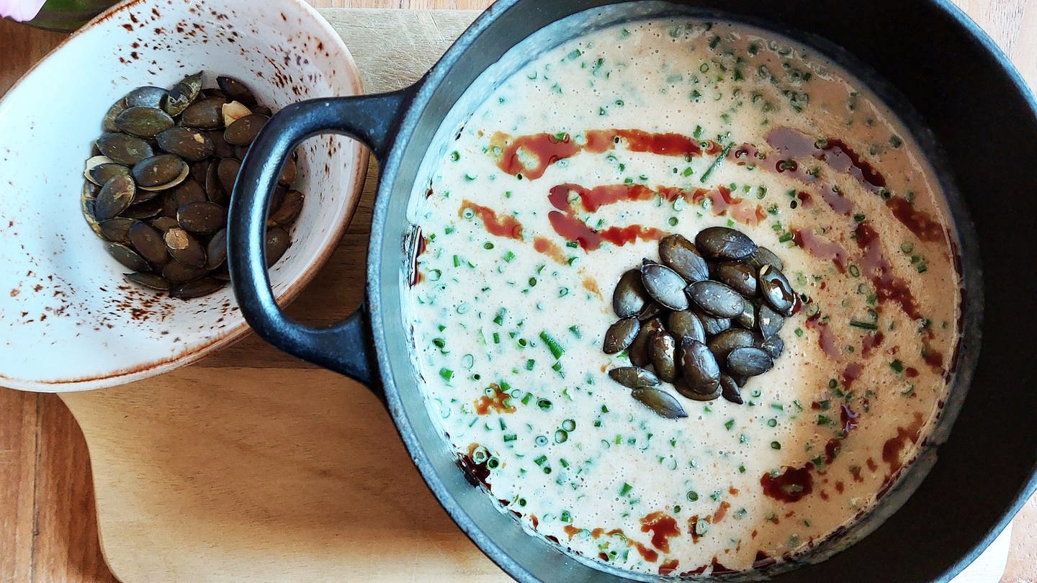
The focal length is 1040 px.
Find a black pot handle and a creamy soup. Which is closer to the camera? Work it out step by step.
Black pot handle: pixel (252, 226), depth ≈ 21.7 cm
Creamy soup: pixel (608, 215), depth ≈ 27.0 cm
Depths: 21.7 < 27.0
Closer: black pot handle
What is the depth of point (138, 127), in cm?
27.9
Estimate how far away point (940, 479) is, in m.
0.27
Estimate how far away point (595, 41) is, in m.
0.28
